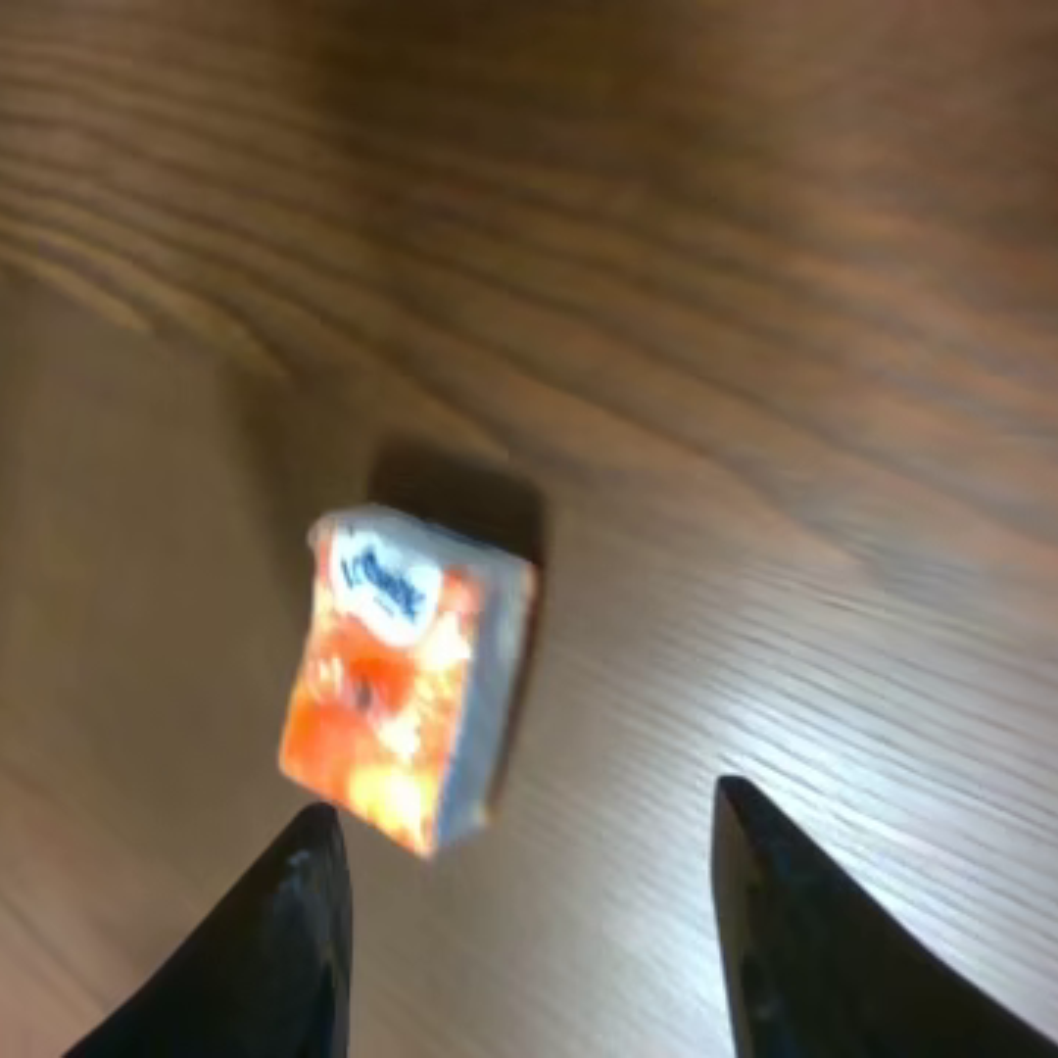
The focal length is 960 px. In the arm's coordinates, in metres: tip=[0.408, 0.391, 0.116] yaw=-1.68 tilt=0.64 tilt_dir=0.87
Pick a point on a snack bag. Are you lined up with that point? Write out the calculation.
Snack bag: at (421, 592)
Going straight down, the gripper lands at: (816, 647)
Error right in the image ≈ -0.081 m
Error up in the image ≈ 0.009 m
Image right, in the arm's axes = (cos(yaw), sin(yaw)) = (cos(-1.68), sin(-1.68)) = (-0.109, -0.994)
Image up, in the arm's axes = (-sin(yaw), cos(yaw)) = (0.994, -0.109)
Move = error right × image right + error up × image up = -0.081 × (-0.109, -0.994) + 0.009 × (0.994, -0.109) = (0.018, 0.080) m
Target = tip + move = (0.408, 0.391) + (0.018, 0.080) = (0.426, 0.471) m
Length of the move = √(0.018² + 0.080²) = 0.082 m
Lined up (within 0.02 m)? 0.082 ≥ 0.02, so no
